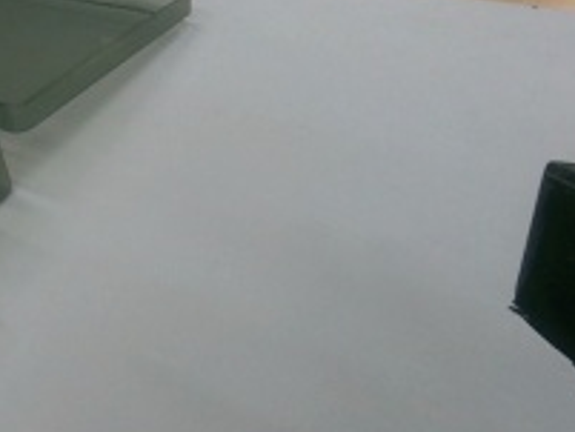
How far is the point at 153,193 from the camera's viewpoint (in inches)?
9.03

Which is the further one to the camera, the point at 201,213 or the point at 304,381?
the point at 201,213

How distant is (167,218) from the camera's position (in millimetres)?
220

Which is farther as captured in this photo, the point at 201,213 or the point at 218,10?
the point at 218,10

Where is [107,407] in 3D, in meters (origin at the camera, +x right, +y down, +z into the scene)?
(-0.050, 0.053, 0.168)

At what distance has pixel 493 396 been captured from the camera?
17.8cm

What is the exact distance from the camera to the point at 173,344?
184mm

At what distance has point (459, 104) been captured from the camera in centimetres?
27.0

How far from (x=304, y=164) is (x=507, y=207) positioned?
0.231ft

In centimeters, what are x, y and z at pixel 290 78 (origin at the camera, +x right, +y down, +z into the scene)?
(0.0, -6.2, 28.4)

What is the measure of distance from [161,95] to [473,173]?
0.132 metres

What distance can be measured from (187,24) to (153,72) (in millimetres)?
47

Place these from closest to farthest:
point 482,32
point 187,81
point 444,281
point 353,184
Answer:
point 444,281 → point 353,184 → point 187,81 → point 482,32

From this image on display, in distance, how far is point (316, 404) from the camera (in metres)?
0.173

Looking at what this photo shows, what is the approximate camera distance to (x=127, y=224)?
8.58 inches

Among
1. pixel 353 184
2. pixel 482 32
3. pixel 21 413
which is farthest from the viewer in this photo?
pixel 482 32

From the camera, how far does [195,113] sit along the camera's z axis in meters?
0.265

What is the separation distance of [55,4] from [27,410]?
250 mm

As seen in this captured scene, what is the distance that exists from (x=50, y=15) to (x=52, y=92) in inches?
4.54

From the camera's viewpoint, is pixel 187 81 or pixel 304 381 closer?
pixel 304 381

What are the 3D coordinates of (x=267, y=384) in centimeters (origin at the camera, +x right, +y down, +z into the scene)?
(-0.6, 4.7, 17.7)

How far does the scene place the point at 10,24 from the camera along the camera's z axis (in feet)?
1.041

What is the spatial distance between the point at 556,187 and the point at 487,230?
0.445 feet
